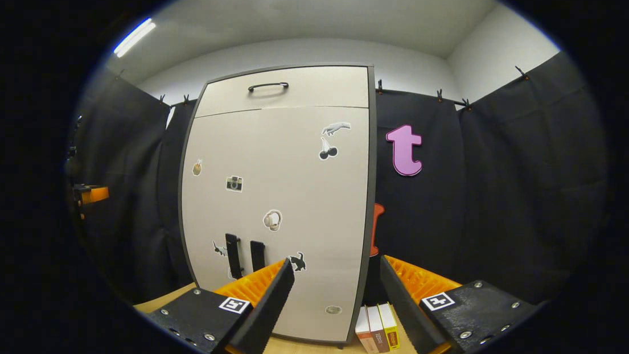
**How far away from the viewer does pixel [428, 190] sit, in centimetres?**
about 71 cm

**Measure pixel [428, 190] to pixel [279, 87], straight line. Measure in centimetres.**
about 76 cm

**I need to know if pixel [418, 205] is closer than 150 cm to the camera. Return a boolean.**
true

